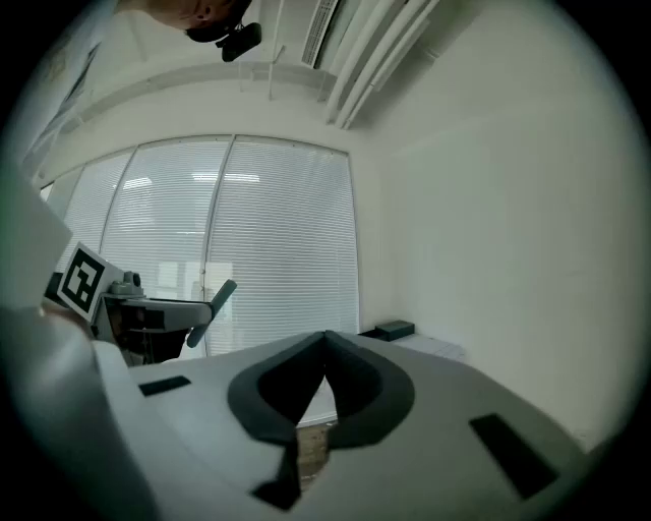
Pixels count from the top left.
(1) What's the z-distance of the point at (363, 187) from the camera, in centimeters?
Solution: 126.8cm
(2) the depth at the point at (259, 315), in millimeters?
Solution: 894mm
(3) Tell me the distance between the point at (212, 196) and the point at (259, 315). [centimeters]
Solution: 86.6cm
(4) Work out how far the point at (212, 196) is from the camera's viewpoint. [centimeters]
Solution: 86.9cm
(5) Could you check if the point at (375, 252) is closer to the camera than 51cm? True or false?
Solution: False
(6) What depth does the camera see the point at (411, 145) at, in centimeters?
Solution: 92.3cm
